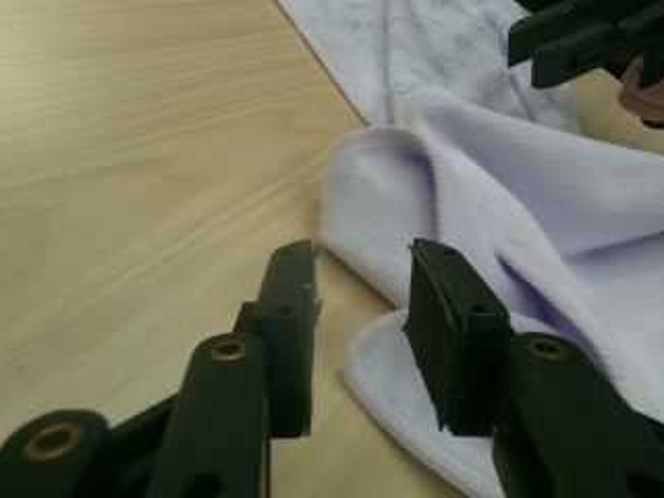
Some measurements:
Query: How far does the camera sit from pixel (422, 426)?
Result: 0.146 m
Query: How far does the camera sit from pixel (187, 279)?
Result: 0.148 m
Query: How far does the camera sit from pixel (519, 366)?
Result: 0.064 m
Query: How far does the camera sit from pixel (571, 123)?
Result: 0.370 m
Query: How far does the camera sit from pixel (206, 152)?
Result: 0.185 m
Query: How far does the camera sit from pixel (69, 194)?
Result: 0.148 m
